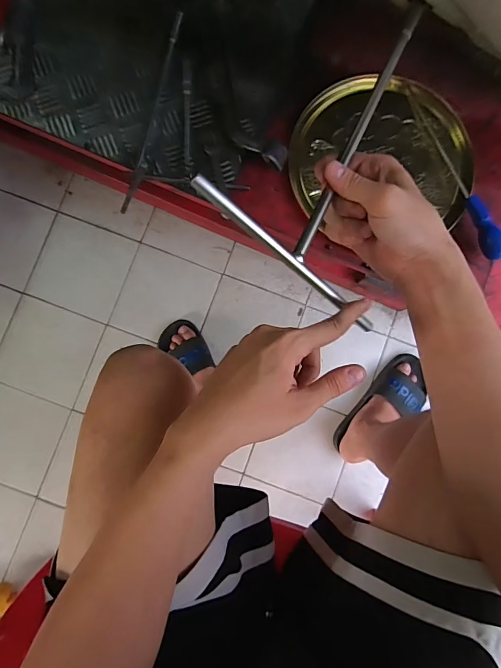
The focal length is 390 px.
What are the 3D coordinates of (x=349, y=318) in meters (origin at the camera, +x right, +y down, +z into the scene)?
(0.078, -0.012, 0.309)

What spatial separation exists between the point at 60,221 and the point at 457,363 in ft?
2.86

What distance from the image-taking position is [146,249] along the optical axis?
88.1 centimetres

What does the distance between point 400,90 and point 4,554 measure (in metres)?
1.13

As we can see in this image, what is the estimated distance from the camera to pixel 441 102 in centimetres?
58.6

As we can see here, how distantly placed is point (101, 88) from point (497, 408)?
0.64 meters

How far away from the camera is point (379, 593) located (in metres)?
0.35

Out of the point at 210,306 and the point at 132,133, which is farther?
the point at 210,306

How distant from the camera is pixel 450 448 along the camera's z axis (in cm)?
31.5

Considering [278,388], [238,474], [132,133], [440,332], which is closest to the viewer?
[278,388]

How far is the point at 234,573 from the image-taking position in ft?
1.23

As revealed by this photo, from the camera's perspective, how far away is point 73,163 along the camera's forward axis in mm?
885

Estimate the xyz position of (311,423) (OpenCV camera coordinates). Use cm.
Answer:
(13.5, 20.1, 86.8)

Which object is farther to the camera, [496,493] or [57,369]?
[57,369]

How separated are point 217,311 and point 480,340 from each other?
631mm

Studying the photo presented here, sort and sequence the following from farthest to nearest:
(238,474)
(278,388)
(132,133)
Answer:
(238,474) → (132,133) → (278,388)

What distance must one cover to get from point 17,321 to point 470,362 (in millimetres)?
884

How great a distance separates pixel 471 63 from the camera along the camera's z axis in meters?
0.59

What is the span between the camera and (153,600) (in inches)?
10.43

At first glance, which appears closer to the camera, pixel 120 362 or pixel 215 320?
pixel 120 362

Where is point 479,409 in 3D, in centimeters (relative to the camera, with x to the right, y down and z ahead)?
(17.5, 5.8, 30.0)

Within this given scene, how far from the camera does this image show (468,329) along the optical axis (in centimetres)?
30.6

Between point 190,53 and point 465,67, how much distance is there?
1.323 ft
